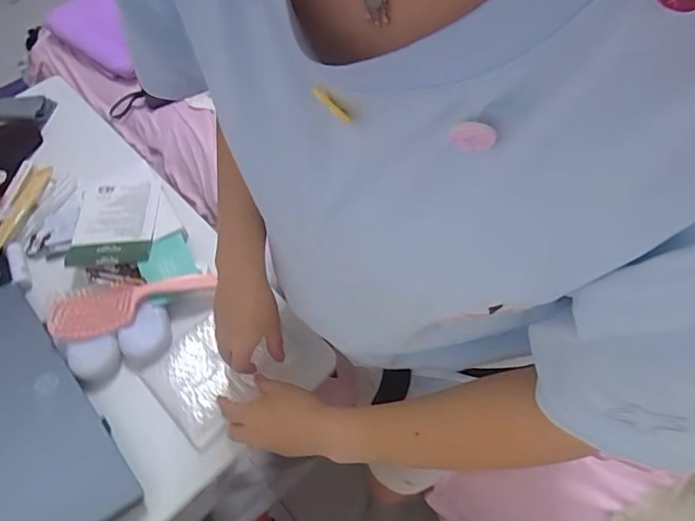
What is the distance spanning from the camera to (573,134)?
17.5 cm

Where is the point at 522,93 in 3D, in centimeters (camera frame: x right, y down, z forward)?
(6.2, -5.9, 17.5)

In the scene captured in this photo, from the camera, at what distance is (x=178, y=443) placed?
1.721ft

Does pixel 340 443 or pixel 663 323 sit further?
pixel 340 443

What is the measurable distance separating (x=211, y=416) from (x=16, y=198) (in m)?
0.488

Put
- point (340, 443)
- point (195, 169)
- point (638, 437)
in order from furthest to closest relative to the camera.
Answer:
point (195, 169)
point (340, 443)
point (638, 437)

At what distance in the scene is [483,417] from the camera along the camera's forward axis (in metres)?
0.355

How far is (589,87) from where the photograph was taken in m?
0.165

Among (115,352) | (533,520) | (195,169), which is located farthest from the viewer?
(195,169)

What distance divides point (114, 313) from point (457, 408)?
438 mm

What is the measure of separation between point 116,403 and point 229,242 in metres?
0.254

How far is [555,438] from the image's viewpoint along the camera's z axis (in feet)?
1.073

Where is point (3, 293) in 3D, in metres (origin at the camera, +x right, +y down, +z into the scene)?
(-0.471, 0.045, 0.638)

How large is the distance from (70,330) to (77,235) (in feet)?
0.502

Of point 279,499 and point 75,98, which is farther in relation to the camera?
point 279,499

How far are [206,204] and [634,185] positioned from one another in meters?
0.898

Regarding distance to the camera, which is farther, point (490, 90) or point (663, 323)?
point (663, 323)

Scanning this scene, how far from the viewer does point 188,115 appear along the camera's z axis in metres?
1.074

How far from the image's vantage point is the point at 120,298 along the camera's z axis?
60.6 cm

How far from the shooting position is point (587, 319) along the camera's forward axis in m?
0.225

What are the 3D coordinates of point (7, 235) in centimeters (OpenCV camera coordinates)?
(-49.9, -3.6, 68.5)

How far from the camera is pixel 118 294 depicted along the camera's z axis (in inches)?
24.09

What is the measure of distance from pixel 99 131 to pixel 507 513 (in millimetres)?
925
